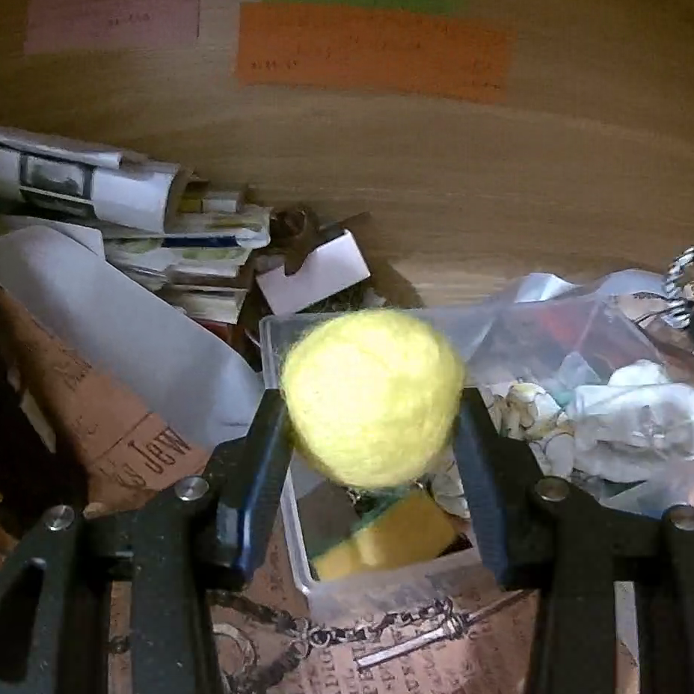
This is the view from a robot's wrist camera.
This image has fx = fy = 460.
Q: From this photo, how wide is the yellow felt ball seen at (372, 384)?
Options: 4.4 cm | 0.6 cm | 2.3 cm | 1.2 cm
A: 4.4 cm
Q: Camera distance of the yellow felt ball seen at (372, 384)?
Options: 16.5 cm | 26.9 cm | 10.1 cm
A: 10.1 cm
